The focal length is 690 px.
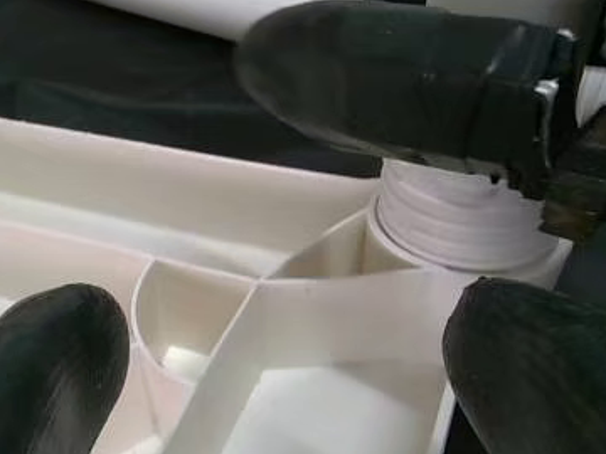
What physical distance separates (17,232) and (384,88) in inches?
5.37

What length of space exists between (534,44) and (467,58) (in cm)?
1.1

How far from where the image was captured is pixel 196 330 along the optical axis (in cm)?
19.8

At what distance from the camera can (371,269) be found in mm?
199

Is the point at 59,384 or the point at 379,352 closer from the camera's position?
the point at 59,384

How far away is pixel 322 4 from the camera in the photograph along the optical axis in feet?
0.457

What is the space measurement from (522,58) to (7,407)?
0.098m

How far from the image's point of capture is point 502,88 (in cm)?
11.9

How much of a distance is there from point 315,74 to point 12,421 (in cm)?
9.5

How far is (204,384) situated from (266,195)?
7.2 cm

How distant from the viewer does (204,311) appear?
195 millimetres

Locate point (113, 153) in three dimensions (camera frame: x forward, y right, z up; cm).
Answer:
(22.5, -6.4, 2.5)

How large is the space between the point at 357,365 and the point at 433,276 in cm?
3.6

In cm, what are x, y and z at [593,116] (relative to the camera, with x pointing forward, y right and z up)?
(12.8, 5.1, 1.9)

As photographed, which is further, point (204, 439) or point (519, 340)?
point (204, 439)

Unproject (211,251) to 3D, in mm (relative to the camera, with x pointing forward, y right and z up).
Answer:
(229, -32, -8)

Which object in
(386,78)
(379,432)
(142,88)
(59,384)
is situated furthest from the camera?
(142,88)

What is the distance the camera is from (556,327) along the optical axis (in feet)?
0.264

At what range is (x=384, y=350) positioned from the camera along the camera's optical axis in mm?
194

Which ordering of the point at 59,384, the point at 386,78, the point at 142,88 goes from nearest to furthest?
1. the point at 59,384
2. the point at 386,78
3. the point at 142,88

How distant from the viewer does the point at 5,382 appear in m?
0.065

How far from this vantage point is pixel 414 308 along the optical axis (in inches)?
7.31

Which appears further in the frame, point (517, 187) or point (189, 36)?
point (189, 36)
